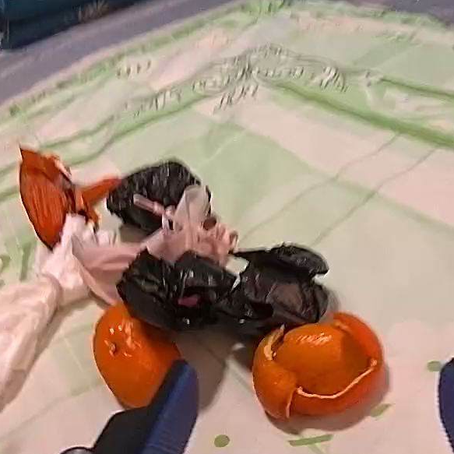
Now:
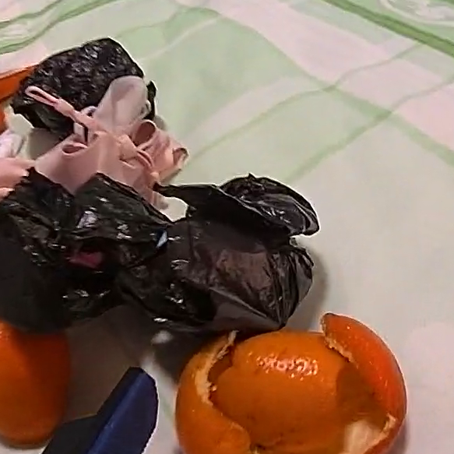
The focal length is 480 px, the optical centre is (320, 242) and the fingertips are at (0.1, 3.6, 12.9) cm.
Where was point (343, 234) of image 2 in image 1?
[346, 275]
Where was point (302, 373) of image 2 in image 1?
[322, 341]
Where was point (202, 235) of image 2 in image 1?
[260, 276]
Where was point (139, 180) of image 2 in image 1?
[211, 253]
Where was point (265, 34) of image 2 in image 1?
[280, 142]
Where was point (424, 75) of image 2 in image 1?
[401, 160]
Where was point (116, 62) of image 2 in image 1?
[182, 176]
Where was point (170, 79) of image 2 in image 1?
[216, 183]
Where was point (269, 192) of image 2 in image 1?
[296, 251]
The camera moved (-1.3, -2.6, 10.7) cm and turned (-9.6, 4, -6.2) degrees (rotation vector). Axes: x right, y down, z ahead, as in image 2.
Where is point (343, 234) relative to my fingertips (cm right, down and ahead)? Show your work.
Match in image 1: (346, 275)
Lens distortion: small
Without the rotation = (346, 275) rotated by (9.6, -4, 6.2) degrees = (313, 195)
Shift in y = 195 - 234 = -39 px
Pixels from centre = 195 - 242 = -47 px
Depth = (focal length · move down - pixels from centre · move ahead) / shift = (480 · (-2.6) - (-47) · 10.7) / (-39) = (-1248 - (-502.9)) / (-39) = -745.1 / (-39) = 19.1 cm
Right of the camera = (x - centre x) · depth / focal length = (343 - 320) · 19.1 / 480 = 0.9 cm
Down from the camera = (y - centre y) · depth / focal length = (234 - 242) · 19.1 / 480 = -0.3 cm
Offset = (right, down, depth) - fingertips = (0.9, -0.3, 19.1) - (0.1, 3.6, 12.9) = (0.8, -3.9, 6.2) cm
Between the fingers? no
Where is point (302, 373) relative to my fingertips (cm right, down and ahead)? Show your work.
Match in image 1: (322, 341)
Lens distortion: small
Without the rotation = (322, 341) rotated by (9.6, -4, 6.2) degrees = (283, 257)
Shift in y = 257 - 373 = -116 px
Pixels from centre = 257 - 242 = 15 px
Depth = (focal length · move down - pixels from centre · move ahead) / shift = (480 · (-2.6) - 15 · 10.7) / (-116) = (-1248 - 160.5) / (-116) = -1408.5 / (-116) = 12.1 cm
Right of the camera = (x - centre x) · depth / focal length = (302 - 320) · 12.1 / 480 = -0.5 cm
Down from the camera = (y - centre y) · depth / focal length = (373 - 242) · 12.1 / 480 = 3.3 cm
Offset = (right, down, depth) - fingertips = (-0.5, 3.3, 12.1) - (0.1, 3.6, 12.9) = (-0.6, -0.3, -0.8) cm
Between the fingers? yes
